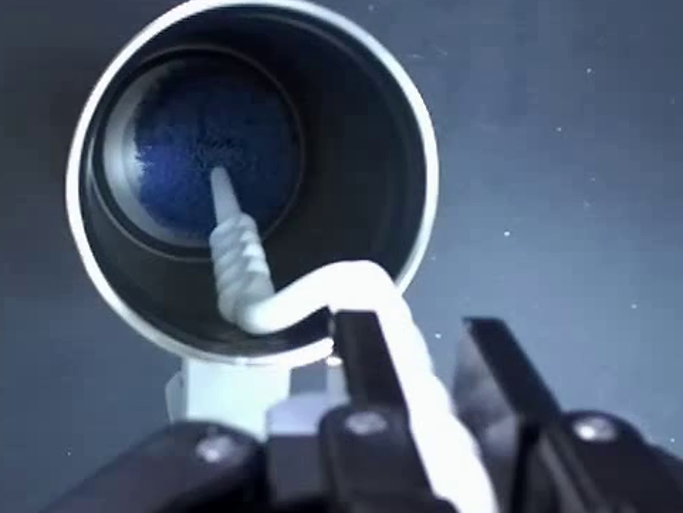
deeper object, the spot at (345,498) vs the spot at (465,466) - the spot at (465,466)
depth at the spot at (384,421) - 130 mm
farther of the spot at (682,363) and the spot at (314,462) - the spot at (682,363)
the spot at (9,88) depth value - 438 mm
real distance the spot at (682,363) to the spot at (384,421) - 415 mm
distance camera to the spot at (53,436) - 462 mm
